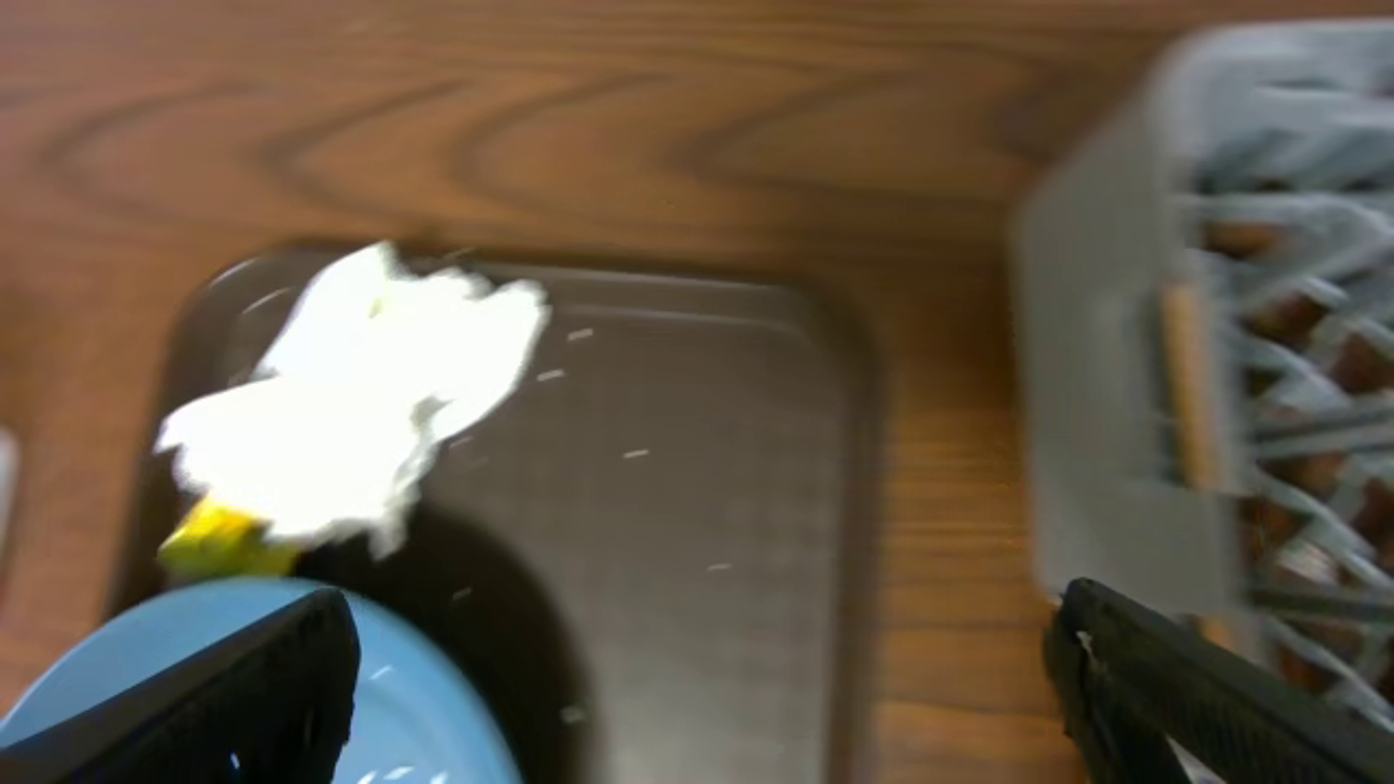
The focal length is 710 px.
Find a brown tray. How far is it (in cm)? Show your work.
Pixel: (632, 569)
Endpoints: (414, 516), (874, 534)
Size in pixels = √((874 - 414)² + (534 - 516)²) = 460 px
Physical size ≈ 18.5 cm
Distance = focal length × physical size / size in pixels = 710 × 18.5 / 460 = 28.6 cm
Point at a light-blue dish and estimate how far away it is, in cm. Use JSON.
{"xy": [428, 739], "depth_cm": 26.8}
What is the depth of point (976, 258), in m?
0.30
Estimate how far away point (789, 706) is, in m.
0.27
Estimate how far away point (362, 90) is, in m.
0.34
